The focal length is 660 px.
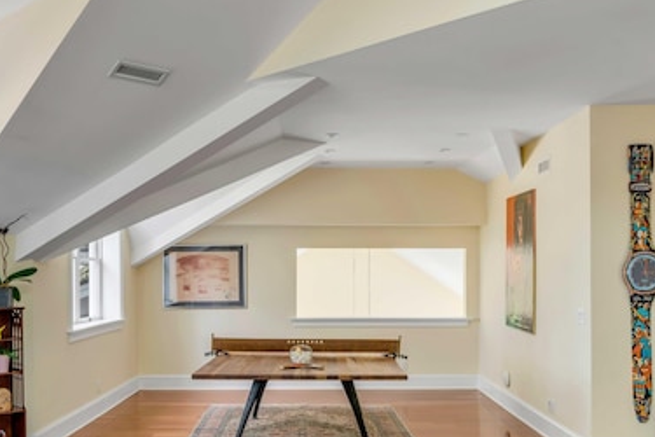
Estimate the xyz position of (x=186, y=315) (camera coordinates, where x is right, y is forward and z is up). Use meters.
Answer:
(-1.66, 7.62, -1.14)

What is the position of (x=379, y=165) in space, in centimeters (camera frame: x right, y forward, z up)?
(57, 729, 57)

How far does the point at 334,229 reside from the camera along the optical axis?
25.5 ft

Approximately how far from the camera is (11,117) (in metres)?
3.43

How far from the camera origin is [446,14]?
2995 millimetres

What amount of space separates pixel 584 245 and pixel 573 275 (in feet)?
0.93

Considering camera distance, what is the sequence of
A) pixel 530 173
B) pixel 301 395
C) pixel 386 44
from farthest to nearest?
pixel 301 395 → pixel 530 173 → pixel 386 44

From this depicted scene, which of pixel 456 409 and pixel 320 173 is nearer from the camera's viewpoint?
pixel 456 409

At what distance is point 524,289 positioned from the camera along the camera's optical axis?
5.96 metres

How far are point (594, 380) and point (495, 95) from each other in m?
2.07

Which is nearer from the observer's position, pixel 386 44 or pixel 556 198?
pixel 386 44

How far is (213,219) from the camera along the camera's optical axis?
23.9 feet

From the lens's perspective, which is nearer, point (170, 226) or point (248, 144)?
point (248, 144)

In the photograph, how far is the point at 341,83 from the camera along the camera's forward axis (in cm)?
395

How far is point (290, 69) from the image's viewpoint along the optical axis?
3636 mm

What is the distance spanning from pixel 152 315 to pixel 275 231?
1.73 m

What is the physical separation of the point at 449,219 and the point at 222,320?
287cm

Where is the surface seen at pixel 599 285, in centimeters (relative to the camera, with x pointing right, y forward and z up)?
(188, 458, -47)

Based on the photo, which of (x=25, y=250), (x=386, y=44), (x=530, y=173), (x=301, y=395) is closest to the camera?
(x=386, y=44)

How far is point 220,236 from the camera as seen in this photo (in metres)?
7.71

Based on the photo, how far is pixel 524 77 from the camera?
3.91m

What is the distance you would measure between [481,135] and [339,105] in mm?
1627

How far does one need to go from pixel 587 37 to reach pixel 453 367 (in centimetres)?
513
